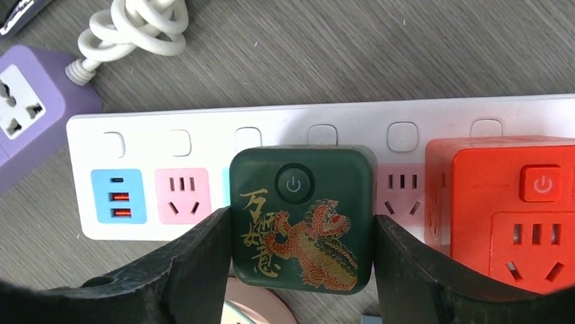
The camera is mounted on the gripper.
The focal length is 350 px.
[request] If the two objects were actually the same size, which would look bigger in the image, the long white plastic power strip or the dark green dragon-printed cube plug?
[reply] The dark green dragon-printed cube plug.
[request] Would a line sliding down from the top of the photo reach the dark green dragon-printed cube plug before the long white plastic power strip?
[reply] No.
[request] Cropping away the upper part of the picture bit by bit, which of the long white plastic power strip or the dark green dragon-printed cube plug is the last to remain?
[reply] The dark green dragon-printed cube plug.
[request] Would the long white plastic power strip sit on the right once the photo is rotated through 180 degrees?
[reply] Yes.
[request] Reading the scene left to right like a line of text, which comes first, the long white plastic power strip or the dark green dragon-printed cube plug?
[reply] The long white plastic power strip.
